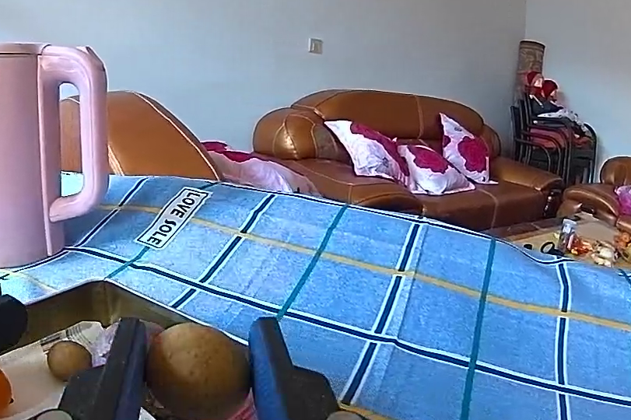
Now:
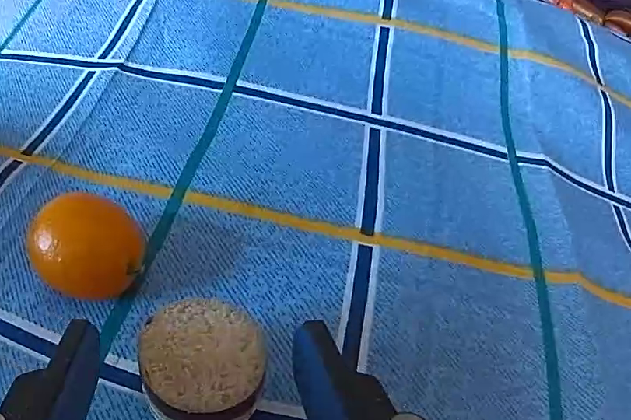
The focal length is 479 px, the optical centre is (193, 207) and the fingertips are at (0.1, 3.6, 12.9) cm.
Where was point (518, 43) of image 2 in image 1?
out of view
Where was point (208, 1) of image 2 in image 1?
[447, 294]
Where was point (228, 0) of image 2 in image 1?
[460, 294]
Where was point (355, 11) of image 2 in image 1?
[544, 305]
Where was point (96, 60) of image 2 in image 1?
[373, 333]
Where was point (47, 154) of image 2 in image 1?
[361, 405]
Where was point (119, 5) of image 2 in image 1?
[380, 287]
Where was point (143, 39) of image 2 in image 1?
[406, 321]
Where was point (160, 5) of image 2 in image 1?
[413, 294]
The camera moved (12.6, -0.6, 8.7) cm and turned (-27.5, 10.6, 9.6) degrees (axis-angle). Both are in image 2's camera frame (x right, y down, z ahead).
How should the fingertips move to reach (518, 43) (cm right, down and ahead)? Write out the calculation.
Match in image 1: out of view, so can't triangulate
Depth by eye ≈ 23.4 cm
Right of the camera ≈ 20.2 cm
Down from the camera ≈ -10.2 cm
From the fingertips = (right, down, depth) − fingertips = (20.2, -10.2, 23.4) − (0.1, 3.6, 12.9) = (20.1, -13.8, 10.5) cm
If I closed now, would that point be between the fingertips? no
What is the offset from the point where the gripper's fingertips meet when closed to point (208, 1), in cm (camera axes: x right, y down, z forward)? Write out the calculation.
Match in image 1: (447, 294)
Lens distortion: too large to triangulate
Depth by eye ≈ 27.8 cm
Right of the camera ≈ 1.0 cm
Down from the camera ≈ -12.8 cm
From the fingertips = (right, down, depth) − fingertips = (1.0, -12.8, 27.8) − (0.1, 3.6, 12.9) = (0.9, -16.4, 14.9) cm
If I closed now, would that point be between the fingertips? no
